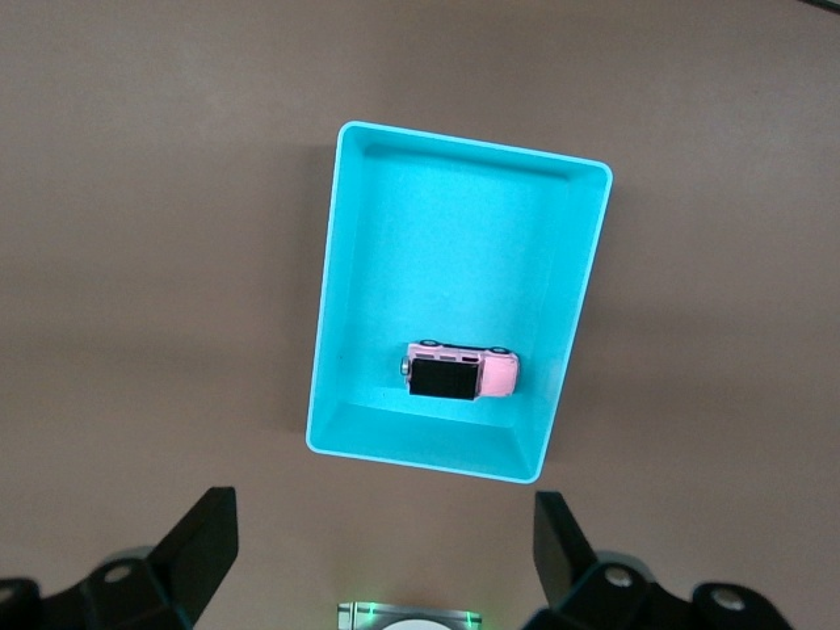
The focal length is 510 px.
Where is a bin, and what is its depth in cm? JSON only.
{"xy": [460, 236], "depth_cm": 53.3}
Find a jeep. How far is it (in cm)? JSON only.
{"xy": [460, 374], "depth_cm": 52.6}
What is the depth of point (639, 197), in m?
0.519
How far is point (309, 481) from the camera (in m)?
0.613
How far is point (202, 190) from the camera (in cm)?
53.0
